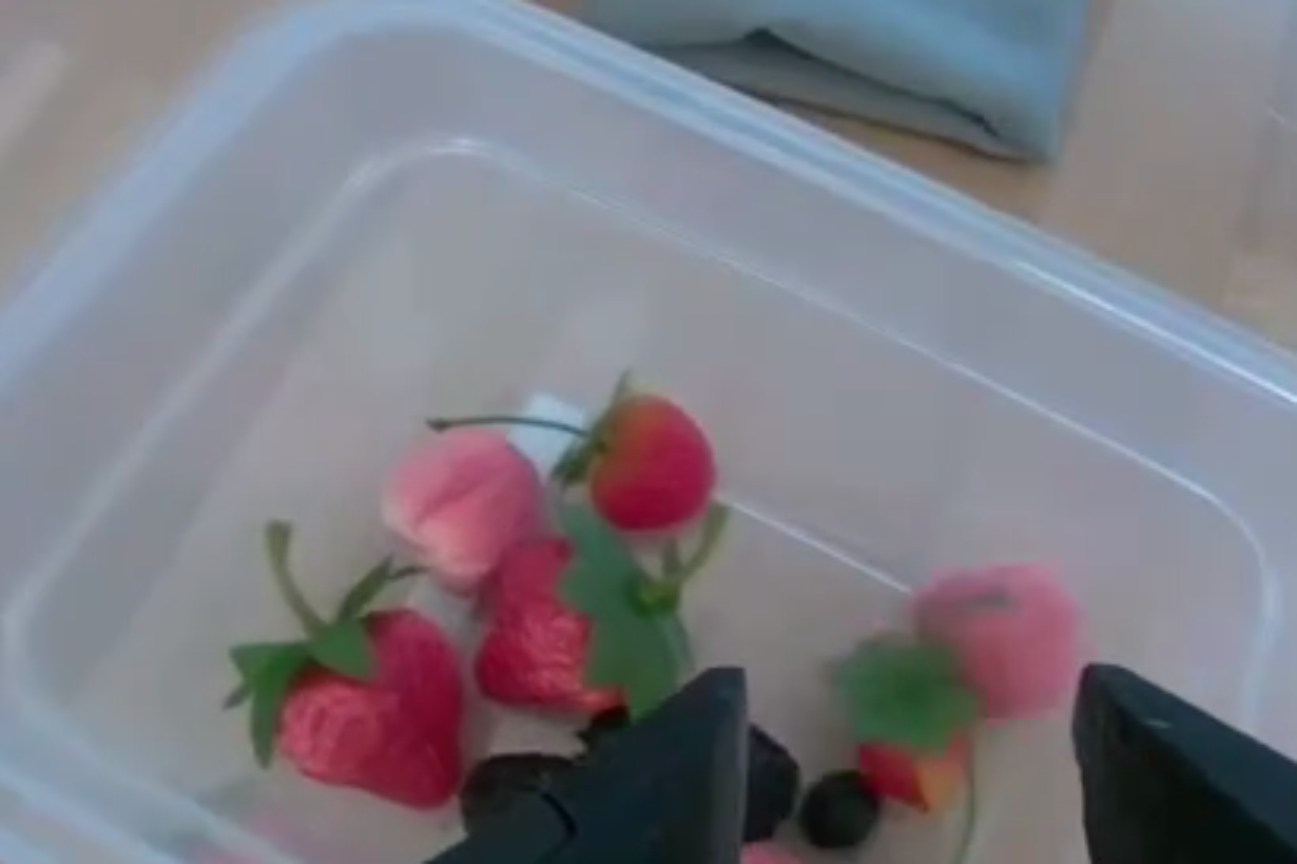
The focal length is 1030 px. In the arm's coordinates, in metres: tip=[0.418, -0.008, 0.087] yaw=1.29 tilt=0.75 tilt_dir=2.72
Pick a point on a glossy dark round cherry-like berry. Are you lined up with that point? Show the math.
Glossy dark round cherry-like berry: pixel (773, 767)
Where the gripper would land if it went straight down: (794, 812)
Offset right in the picture ~ -0.004 m
Offset up in the picture ~ 0.007 m
Picture right, in the arm's axes = (cos(yaw), sin(yaw)) = (cos(1.29), sin(1.29)) = (0.277, 0.961)
Picture up, in the arm's axes = (-sin(yaw), cos(yaw)) = (-0.961, 0.277)
Move = offset right * picture right + offset up * picture up = -0.004 * (0.277, 0.961) + 0.007 * (-0.961, 0.277) = (-0.008, -0.002) m
Target = tip + move = (0.418, -0.008) + (-0.008, -0.002) = (0.410, -0.010) m
Distance to move = sqrt((-0.008)**2 + (-0.002)**2) = 0.008 m
Lined up (within 0.02 m)? 0.008 < 0.02, so yes
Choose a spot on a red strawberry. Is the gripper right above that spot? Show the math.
Red strawberry: pixel (536, 644)
Where the gripper would land if it went straight down: (794, 812)
Offset right in the picture ~ -0.046 m
Offset up in the picture ~ 0.026 m
Picture right, in the arm's axes = (cos(yaw), sin(yaw)) = (cos(1.29), sin(1.29)) = (0.277, 0.961)
Picture up, in the arm's axes = (-sin(yaw), cos(yaw)) = (-0.961, 0.277)
Move = offset right * picture right + offset up * picture up = -0.046 * (0.277, 0.961) + 0.026 * (-0.961, 0.277) = (-0.038, -0.037) m
Target = tip + move = (0.418, -0.008) + (-0.038, -0.037) = (0.380, -0.045) m
Distance to move = sqrt((-0.038)**2 + (-0.037)**2) = 0.053 m
Lined up (within 0.02 m)? 0.053 >= 0.02, so no
